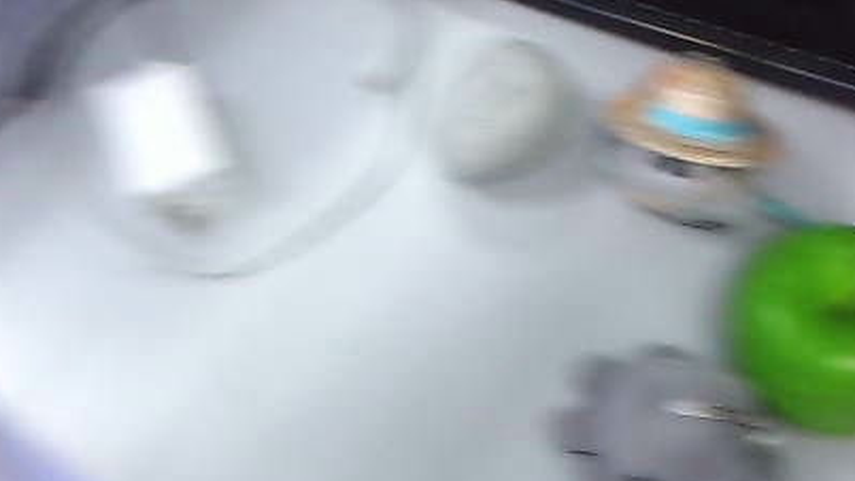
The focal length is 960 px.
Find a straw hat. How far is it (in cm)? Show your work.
Position in the image: (685, 109)
Edges: (625, 91), (770, 128)
Size in pixels = √((770 - 625)² + (128 - 91)²) = 150 px
Real size ≈ 6.3 cm
Depth = focal length · real size / size in pixels = 960 · 6.3 / 150 = 40.3 cm
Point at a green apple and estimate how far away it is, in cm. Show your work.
Position in the image: (841, 328)
Edges: (840, 226), (840, 433)
Size in pixels = 433 - 226 = 207 px
Real size ≈ 7.7 cm
Depth = focal length · real size / size in pixels = 960 · 7.7 / 207 = 35.7 cm
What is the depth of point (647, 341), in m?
0.423
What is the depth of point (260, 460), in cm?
42.3
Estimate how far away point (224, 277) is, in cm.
46.3
